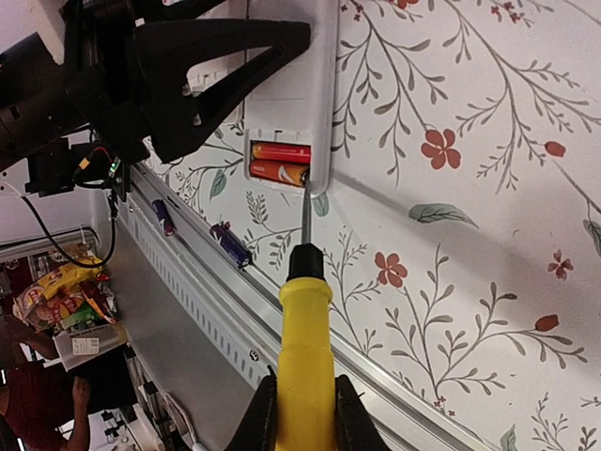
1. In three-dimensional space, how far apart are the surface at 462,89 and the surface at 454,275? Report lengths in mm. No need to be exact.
79
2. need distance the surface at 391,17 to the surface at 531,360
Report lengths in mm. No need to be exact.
167
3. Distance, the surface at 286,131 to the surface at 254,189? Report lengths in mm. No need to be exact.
60
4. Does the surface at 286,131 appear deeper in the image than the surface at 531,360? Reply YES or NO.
YES
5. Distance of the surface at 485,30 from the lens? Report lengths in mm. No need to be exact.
97
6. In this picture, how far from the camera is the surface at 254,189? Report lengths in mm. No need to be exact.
212
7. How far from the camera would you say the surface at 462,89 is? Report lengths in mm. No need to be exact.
111
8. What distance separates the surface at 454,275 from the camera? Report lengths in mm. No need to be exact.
130
